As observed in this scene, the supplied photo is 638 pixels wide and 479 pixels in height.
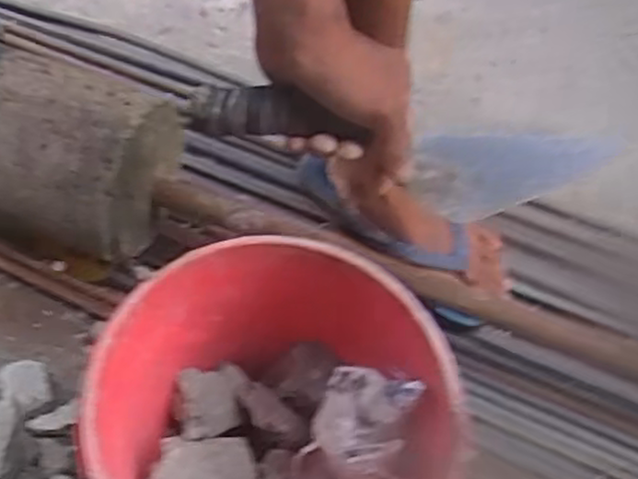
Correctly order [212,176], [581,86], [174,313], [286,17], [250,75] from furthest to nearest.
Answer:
[581,86], [250,75], [212,176], [174,313], [286,17]

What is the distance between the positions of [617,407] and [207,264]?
45.5 centimetres

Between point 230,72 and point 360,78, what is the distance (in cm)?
52.2

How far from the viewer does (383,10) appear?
0.567 meters

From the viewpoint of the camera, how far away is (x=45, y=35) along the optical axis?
89.7cm

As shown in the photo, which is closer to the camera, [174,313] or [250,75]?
[174,313]

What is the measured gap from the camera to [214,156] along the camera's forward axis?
0.826 metres

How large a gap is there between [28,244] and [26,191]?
136 mm

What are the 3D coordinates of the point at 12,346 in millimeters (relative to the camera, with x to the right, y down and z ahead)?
(-307, 107, 686)

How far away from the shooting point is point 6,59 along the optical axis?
2.093 feet

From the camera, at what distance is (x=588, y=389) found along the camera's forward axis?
0.732m

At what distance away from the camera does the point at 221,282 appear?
48.9 cm

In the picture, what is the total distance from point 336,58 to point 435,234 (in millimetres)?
323

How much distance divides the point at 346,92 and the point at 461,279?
0.356 metres

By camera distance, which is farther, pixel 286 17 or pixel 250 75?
pixel 250 75

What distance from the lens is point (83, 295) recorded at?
71.9 cm

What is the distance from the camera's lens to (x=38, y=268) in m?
0.728

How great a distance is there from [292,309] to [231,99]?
0.538 ft

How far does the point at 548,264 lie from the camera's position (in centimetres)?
79.0

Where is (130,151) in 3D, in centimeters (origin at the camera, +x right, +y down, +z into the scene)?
(-15.9, -7.3, 59.8)

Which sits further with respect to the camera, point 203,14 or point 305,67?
point 203,14

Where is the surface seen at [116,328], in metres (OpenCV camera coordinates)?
(-0.125, 0.055, 0.431)

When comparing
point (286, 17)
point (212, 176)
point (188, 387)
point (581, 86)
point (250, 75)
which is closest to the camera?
point (286, 17)
